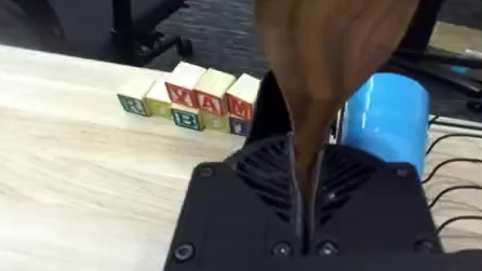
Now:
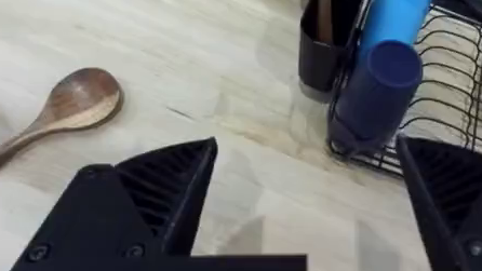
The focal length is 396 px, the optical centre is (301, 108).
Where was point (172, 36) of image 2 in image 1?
[47, 256]
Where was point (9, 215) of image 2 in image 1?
out of view
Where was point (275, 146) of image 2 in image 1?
out of view
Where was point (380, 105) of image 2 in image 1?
out of view
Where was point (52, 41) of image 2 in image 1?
out of view
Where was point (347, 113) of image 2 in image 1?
out of view
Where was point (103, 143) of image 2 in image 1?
out of view
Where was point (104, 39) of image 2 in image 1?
out of view
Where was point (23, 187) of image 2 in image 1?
out of view
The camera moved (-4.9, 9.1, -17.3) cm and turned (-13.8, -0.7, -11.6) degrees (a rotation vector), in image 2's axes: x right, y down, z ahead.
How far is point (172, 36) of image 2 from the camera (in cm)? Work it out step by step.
Same point in image 1: (47, 256)
Lens distortion: small
Without the rotation = (47, 256) rotated by (13.8, 0.7, 11.6) degrees = (50, 105)
Parallax in x = 50 - 172 = -122 px
Pixels from centre = 50 - 301 = -251 px
Depth = (focal length * move right - pixels from centre * move ahead) / parallax = (396 * (-4.9) - (-251) * (-17.3)) / (-122) = (-1940.4 - 4342.3) / (-122) = -6282.7 / (-122) = 51.5 cm
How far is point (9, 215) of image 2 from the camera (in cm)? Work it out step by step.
Same point in image 1: out of view, so can't triangulate
Depth by eye ≈ 39.6 cm
